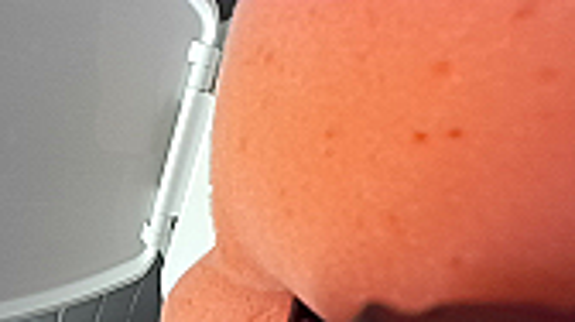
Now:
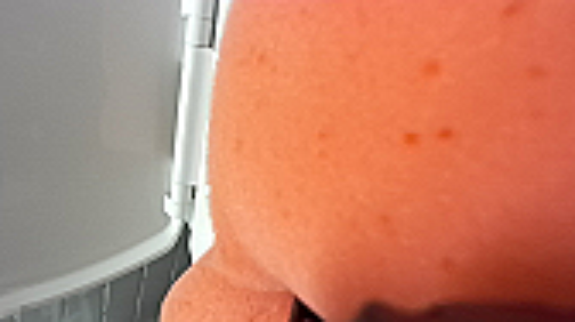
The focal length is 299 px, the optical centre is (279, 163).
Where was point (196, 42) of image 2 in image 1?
[198, 87]
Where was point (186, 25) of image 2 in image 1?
[191, 70]
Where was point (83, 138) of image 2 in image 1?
[75, 161]
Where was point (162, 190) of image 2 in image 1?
[143, 217]
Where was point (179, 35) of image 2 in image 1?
[183, 78]
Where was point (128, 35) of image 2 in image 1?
[135, 73]
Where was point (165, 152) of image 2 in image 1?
[152, 182]
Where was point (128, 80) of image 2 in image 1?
[128, 112]
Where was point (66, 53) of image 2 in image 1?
[75, 81]
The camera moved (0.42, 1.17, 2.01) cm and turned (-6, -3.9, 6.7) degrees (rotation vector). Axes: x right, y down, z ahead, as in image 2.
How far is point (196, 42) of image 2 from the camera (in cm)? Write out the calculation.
Same point in image 1: (198, 87)
Lens distortion: small
With the camera's turn undone = (198, 87) rotated by (6, 3.9, -6.7) degrees = (207, 63)
Parallax in y = 63 - 42 = 21 px
Pixels from centre = 63 - 163 = -100 px
Depth = (focal length × move down - pixels from centre × move ahead) / parallax = (299 × 1.17 - (-100) × 2.01) / 21 = (349.83 - (-201)) / 21 = 550.83 / 21 = 26.2 cm
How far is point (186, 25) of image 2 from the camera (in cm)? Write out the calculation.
Same point in image 1: (191, 70)
Lens distortion: small
With the camera's turn undone = (191, 70) rotated by (6, 3.9, -6.7) degrees = (198, 47)
Parallax in y = 47 - 25 = 22 px
Pixels from centre = 47 - 163 = -116 px
Depth = (focal length × move down - pixels from centre × move ahead) / parallax = (299 × 1.17 - (-116) × 2.01) / 22 = (349.83 - (-233.16)) / 22 = 582.99 / 22 = 26.5 cm
